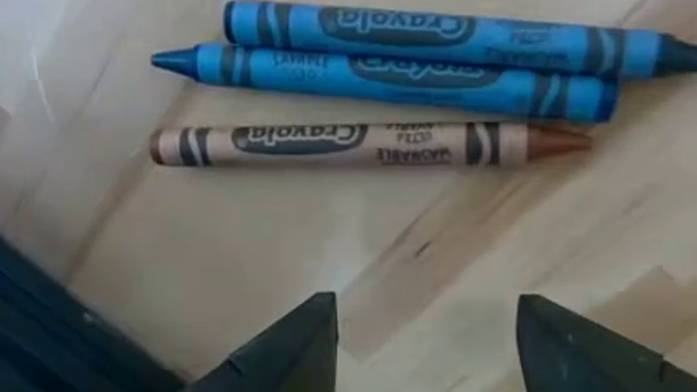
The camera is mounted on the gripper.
Estimate depth: the surface at (15, 327). (in mm)
131 millimeters
Tell me if the surface at (30, 121) is nearer to the camera than 50 millimeters. Write 1 for yes and 0 for no.
0
Along the viewing direction, how far away is the surface at (425, 350) in mm?
126 millimeters
